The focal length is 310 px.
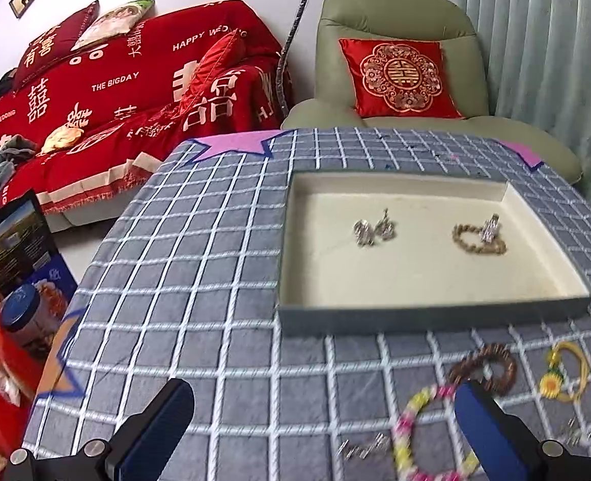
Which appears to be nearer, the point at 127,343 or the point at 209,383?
the point at 209,383

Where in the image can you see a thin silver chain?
(366, 450)

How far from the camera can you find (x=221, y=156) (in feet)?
1.690

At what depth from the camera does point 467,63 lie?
1.085 meters

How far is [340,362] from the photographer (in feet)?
0.675

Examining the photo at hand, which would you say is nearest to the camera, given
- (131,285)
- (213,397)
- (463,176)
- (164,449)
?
(164,449)

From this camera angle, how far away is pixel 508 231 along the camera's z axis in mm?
313

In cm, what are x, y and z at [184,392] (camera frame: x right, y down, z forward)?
(-3.8, 4.8, 9.0)

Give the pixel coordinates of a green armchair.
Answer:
[402,19]

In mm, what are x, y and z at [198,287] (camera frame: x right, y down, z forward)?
(-89, 40, 277)

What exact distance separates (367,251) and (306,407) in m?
0.158

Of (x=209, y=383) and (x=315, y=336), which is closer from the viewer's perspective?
(x=209, y=383)

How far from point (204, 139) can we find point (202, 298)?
43.3 centimetres

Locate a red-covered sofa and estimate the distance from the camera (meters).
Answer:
[127,90], 1.359 meters

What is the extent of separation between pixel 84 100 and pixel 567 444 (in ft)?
6.858

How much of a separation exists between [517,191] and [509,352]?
0.805 feet

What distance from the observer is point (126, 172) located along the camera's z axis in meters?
1.013

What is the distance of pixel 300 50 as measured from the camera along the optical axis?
1475mm

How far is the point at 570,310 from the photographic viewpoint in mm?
198

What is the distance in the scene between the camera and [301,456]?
0.513 ft
